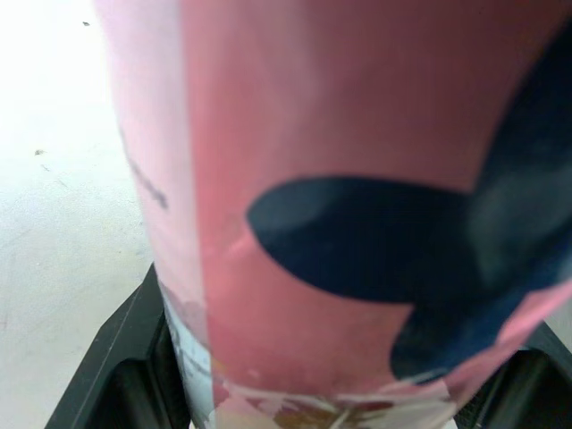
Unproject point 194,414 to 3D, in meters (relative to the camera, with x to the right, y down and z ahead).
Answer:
(-0.019, 0.041, 0.070)

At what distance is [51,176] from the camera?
12.0cm

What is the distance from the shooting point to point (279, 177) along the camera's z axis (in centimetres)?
4.6

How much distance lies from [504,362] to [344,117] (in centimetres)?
5.4

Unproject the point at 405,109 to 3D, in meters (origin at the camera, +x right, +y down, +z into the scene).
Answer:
(0.014, -0.012, 0.042)

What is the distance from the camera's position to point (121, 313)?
66 millimetres

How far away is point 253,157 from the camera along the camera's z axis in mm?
46

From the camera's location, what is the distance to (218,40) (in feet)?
0.14

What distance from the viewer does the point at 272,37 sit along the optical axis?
40 mm

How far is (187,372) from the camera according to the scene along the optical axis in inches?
2.54

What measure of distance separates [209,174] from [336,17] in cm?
2.5

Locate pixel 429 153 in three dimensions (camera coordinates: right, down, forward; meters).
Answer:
(0.018, -0.007, 0.043)

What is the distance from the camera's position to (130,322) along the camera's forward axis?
6.4cm

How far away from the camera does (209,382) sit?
6.1 cm

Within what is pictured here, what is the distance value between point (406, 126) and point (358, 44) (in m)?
0.01

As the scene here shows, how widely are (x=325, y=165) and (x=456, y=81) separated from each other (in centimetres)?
1.8

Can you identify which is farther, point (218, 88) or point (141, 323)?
point (141, 323)

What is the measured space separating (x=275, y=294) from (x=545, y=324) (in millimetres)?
50
